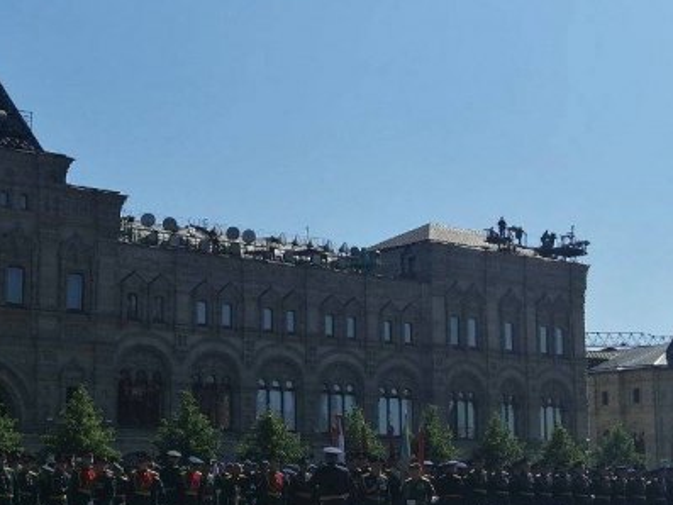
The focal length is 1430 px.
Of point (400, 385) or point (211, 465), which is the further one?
point (400, 385)

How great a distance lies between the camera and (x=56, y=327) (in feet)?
189

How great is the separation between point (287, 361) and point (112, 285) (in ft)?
33.3

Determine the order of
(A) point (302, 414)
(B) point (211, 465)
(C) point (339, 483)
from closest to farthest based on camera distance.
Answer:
1. (C) point (339, 483)
2. (B) point (211, 465)
3. (A) point (302, 414)

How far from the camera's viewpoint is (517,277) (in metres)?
76.1

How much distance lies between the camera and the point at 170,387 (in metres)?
61.6

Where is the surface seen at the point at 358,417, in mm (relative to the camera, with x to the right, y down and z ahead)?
(963, 7301, 63326)

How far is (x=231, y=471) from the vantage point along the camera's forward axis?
28679mm

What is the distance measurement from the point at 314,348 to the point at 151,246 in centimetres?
961

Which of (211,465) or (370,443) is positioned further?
(370,443)

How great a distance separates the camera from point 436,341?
7167 cm

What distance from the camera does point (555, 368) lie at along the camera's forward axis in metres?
77.1

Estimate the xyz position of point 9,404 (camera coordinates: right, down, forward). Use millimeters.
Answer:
(-12877, 5972, 55756)

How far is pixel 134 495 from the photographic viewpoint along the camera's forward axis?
25603 mm

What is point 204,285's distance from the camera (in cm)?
6372

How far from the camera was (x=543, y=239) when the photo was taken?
264ft

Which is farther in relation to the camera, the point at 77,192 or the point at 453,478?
the point at 77,192

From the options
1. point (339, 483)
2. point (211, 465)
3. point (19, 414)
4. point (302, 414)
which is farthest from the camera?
point (302, 414)

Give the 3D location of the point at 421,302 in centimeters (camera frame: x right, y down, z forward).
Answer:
(420, 250, 7181)

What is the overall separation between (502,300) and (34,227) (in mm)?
27658

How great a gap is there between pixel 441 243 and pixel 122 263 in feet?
61.6

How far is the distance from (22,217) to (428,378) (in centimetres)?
2332

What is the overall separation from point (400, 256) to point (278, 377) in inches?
455
